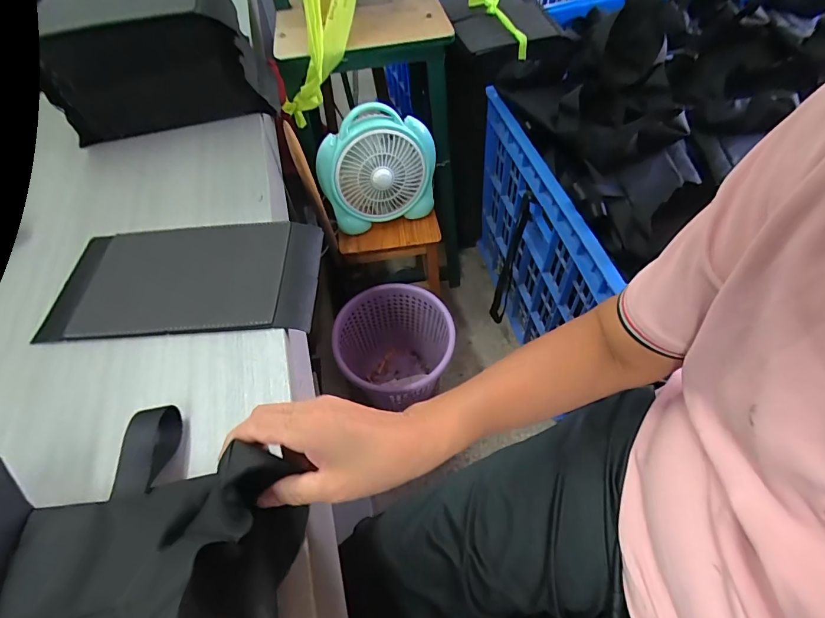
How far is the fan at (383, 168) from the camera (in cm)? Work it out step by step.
Opposite edges: (367, 101), (367, 231)
True span: about 27.2 cm
Apparent span = 231 - 101 = 130 px
Focal length: about 430 px
Depth = focal length * true span / apparent span = 430 * 27.2 / 130 = 90.0 cm
